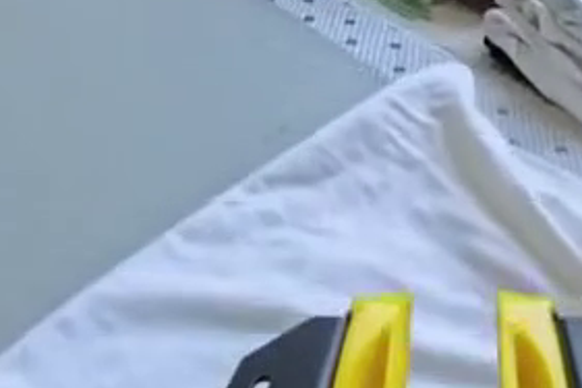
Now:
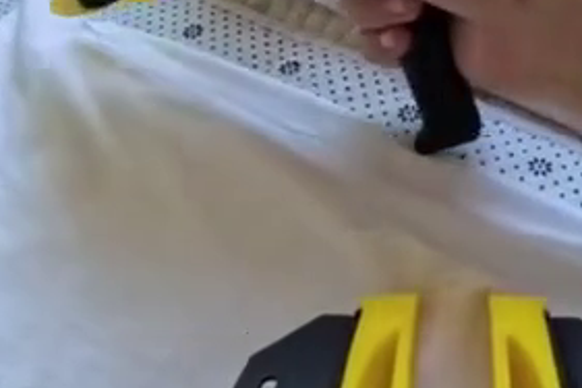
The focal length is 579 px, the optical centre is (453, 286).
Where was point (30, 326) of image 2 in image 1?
[432, 237]
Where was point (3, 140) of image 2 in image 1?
[402, 137]
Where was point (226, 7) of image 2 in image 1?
[521, 106]
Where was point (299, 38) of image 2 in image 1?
[567, 138]
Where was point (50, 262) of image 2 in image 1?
[445, 210]
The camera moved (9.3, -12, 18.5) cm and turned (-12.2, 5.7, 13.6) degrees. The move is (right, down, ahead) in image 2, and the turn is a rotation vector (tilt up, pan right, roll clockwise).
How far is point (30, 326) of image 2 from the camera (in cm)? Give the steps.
Same point in image 1: (432, 237)
Lens distortion: too large to triangulate
Estimated depth ≈ 18.7 cm
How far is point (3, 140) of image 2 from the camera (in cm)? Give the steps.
Same point in image 1: (402, 137)
Lens distortion: too large to triangulate
Estimated depth ≈ 22.0 cm
